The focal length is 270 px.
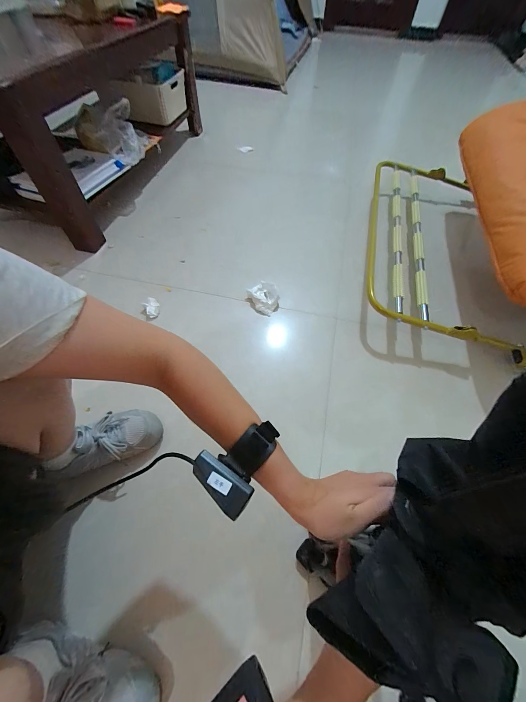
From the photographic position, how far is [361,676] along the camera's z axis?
0.24 metres

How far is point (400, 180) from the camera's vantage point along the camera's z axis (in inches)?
43.28

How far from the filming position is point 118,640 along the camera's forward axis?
411mm

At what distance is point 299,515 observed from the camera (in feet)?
0.89

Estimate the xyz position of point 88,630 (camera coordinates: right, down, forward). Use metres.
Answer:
(-0.263, 0.422, 0.406)

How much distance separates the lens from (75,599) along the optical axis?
424 millimetres

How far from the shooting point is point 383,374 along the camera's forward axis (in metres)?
0.69

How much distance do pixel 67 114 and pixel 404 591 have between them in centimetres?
141.0

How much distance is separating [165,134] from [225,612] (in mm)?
1470

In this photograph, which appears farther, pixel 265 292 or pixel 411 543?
pixel 265 292

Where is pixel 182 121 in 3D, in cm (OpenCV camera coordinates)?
(-37.7, -107.7, 126.3)

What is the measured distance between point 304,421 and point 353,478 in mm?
333

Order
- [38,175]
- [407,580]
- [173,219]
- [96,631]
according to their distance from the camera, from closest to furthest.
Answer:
[407,580] < [96,631] < [38,175] < [173,219]

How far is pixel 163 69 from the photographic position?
1.13 meters

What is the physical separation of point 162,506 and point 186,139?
4.860 feet

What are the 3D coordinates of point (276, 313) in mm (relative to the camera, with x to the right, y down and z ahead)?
(40, -108, 787)

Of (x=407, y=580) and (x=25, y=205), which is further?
(x=25, y=205)

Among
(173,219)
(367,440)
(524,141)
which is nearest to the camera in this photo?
(367,440)

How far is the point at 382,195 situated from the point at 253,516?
1.25m

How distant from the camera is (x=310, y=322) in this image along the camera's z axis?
0.76 meters

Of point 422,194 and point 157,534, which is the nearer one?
point 157,534

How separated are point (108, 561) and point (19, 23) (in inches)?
73.35

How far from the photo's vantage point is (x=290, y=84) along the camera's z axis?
1.87 meters
